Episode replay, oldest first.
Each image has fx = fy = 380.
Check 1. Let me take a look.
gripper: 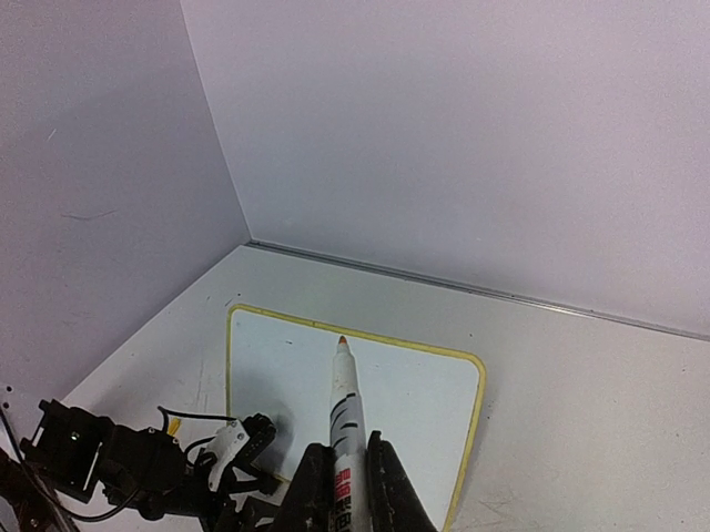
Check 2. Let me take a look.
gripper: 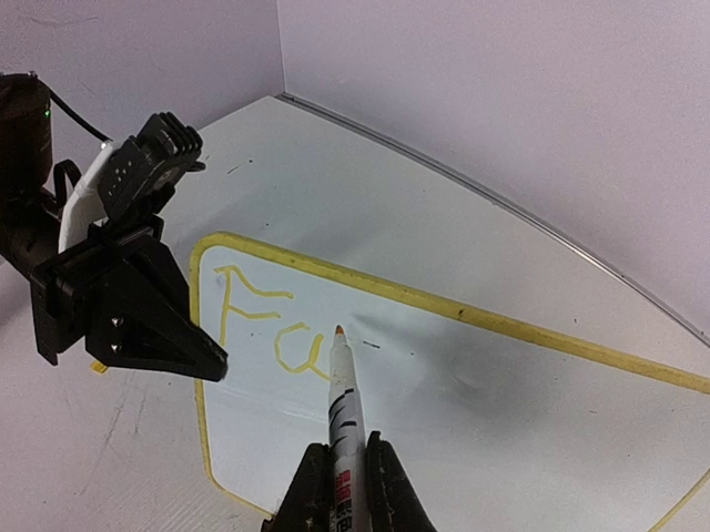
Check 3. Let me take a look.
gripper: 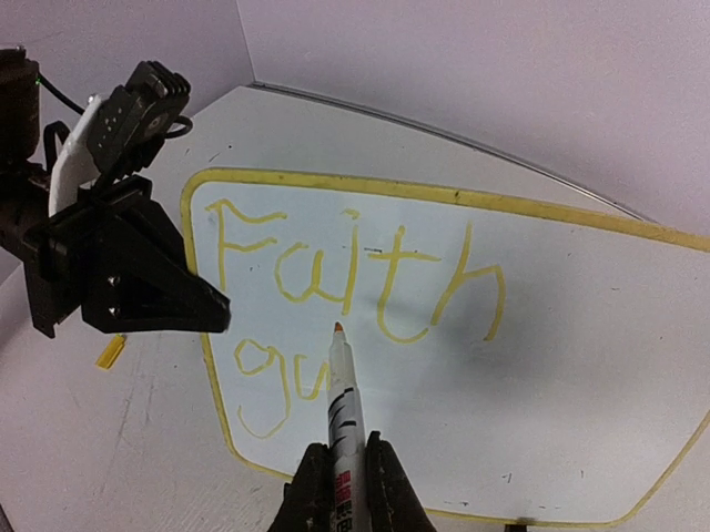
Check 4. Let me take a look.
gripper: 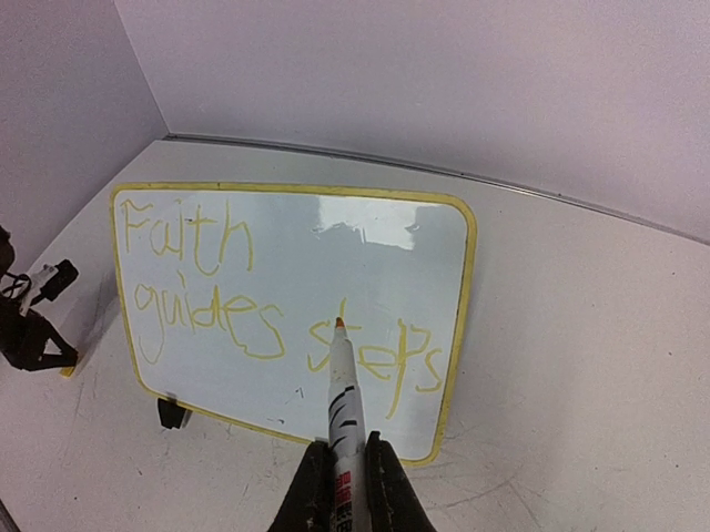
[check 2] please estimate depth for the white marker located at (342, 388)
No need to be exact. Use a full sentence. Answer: Measured from the camera, the white marker located at (342, 388) is 113 mm away.
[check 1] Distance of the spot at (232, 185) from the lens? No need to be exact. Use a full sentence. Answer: The distance between the lens and the spot at (232, 185) is 953 mm.
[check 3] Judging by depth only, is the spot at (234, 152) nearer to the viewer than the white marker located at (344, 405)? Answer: No
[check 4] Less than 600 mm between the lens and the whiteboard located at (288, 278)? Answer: Yes
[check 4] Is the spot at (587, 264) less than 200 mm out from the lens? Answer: No
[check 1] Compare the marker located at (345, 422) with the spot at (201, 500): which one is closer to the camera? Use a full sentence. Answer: Comparing the marker located at (345, 422) and the spot at (201, 500), the smaller distance from the camera belongs to the marker located at (345, 422).
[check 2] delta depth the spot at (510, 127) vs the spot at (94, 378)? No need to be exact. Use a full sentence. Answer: The depth gap between the spot at (94, 378) and the farther spot at (510, 127) is 125 mm.
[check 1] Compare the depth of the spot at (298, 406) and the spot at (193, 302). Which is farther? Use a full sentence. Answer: Of the spot at (298, 406) and the spot at (193, 302), the one farther from the camera is the spot at (193, 302).
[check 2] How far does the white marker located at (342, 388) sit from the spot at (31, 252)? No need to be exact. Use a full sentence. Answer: Going straight from the spot at (31, 252) to the white marker located at (342, 388) covers 198 mm.
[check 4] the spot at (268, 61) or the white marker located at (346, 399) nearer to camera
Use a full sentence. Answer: Of the spot at (268, 61) and the white marker located at (346, 399), the one in front from the camera's view is the white marker located at (346, 399).
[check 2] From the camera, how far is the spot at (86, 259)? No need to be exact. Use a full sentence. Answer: Looking through the camera, the spot at (86, 259) is about 166 mm away.
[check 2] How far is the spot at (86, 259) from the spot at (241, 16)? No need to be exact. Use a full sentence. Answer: The 3D distance between the spot at (86, 259) and the spot at (241, 16) comes to 605 mm.
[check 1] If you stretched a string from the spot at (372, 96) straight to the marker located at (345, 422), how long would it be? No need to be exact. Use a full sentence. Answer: As the crow flies, the spot at (372, 96) to the marker located at (345, 422) is 603 mm.
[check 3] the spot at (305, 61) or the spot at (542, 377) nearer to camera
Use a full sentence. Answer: Between the spot at (305, 61) and the spot at (542, 377), the lens is nearest to the spot at (542, 377).
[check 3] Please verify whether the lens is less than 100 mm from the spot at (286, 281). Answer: No
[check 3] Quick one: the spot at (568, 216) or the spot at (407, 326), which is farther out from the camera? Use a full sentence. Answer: Of the spot at (407, 326) and the spot at (568, 216), the one sitting further away is the spot at (407, 326).
